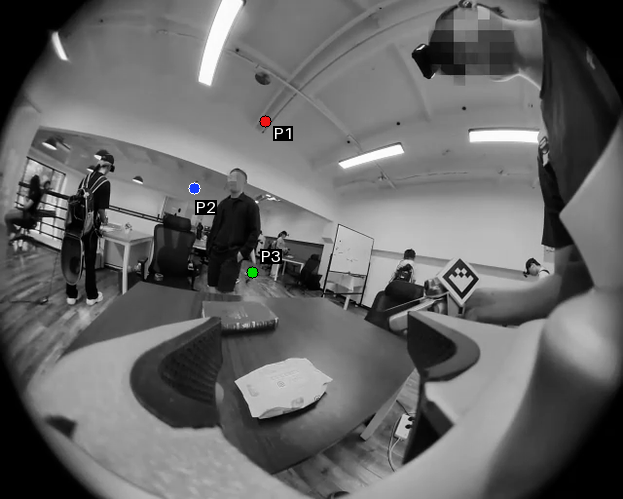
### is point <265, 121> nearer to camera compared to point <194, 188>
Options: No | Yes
Yes

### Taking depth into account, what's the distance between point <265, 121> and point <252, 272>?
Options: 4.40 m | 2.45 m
4.40 m

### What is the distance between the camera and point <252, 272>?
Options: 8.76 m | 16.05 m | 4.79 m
4.79 m

